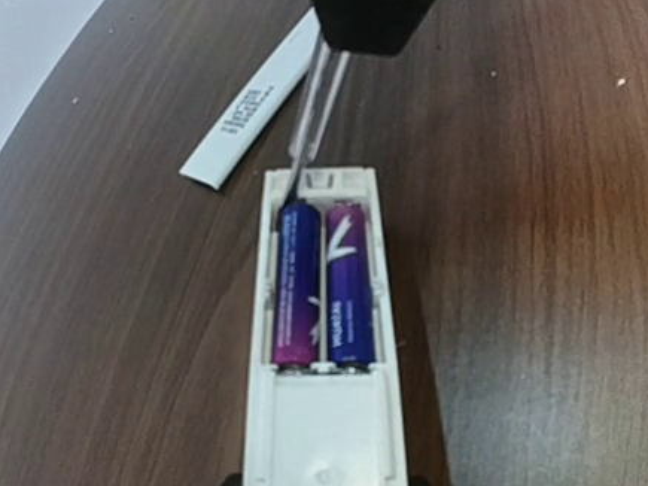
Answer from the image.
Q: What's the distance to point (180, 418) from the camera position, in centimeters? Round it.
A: Point (180, 418) sits about 15 cm away.
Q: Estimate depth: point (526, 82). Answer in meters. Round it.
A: I'd estimate 0.14 m.
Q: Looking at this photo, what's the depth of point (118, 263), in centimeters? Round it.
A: It's about 21 cm away.
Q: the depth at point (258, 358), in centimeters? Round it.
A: Close to 10 cm.
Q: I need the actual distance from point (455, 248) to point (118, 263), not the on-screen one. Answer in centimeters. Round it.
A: Just about 15 cm.
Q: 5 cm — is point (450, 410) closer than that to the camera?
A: Nope
